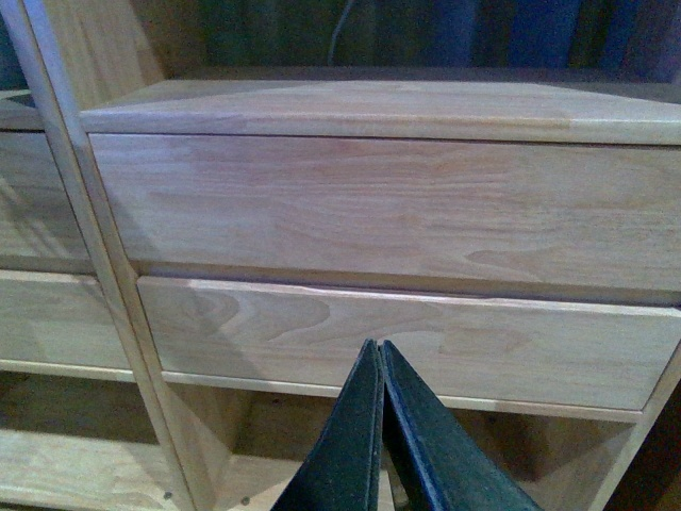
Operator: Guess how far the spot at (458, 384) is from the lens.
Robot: By my estimate, the spot at (458, 384) is 47.6 cm from the camera.
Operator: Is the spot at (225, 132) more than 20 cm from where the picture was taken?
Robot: yes
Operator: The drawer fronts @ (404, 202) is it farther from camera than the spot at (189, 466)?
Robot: no
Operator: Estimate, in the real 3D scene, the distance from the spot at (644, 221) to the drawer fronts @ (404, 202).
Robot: Measured point to point, the spot at (644, 221) and the drawer fronts @ (404, 202) are 20.0 cm apart.
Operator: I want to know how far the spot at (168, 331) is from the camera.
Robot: The range from the camera to the spot at (168, 331) is 49.0 cm.
